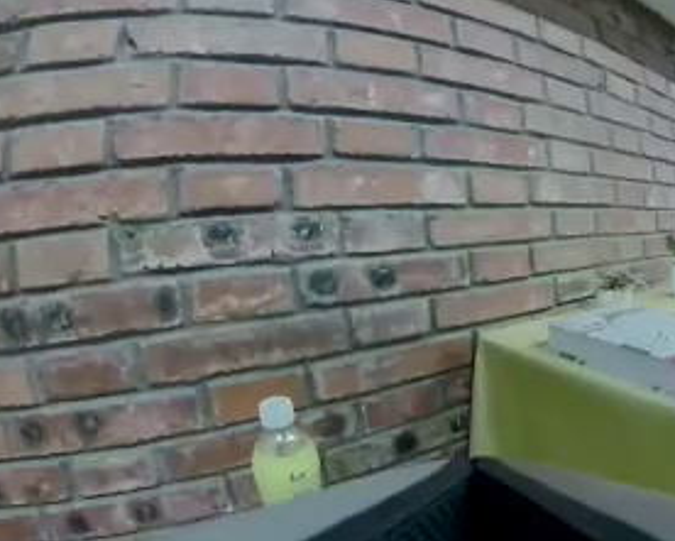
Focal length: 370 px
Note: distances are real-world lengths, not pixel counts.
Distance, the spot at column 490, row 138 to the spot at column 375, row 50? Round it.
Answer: About 21 centimetres.
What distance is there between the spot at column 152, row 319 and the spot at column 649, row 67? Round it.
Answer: About 106 centimetres.
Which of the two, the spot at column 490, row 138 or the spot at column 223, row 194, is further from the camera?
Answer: The spot at column 490, row 138.
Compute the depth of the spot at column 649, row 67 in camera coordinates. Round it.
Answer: About 59 centimetres.
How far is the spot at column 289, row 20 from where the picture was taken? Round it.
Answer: About 42 centimetres.
